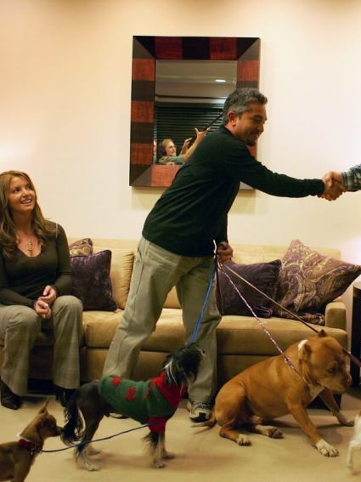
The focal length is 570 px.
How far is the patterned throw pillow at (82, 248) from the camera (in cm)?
354.7
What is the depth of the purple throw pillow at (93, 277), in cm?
335.2
